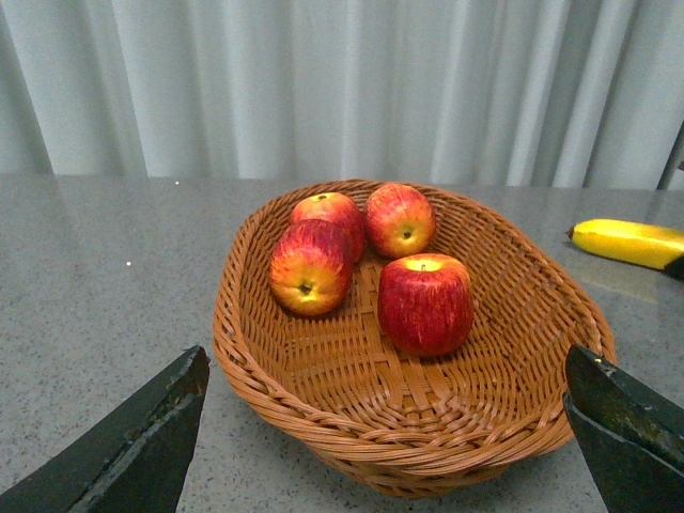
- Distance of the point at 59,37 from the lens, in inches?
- About 23 in.
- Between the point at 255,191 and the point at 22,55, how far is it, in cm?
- The distance is about 37 cm.
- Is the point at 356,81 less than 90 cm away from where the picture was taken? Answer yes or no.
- Yes
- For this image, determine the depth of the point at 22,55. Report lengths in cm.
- Its depth is about 59 cm.
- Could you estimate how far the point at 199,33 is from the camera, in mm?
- 606 mm from the camera.
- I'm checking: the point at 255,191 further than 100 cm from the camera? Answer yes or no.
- No
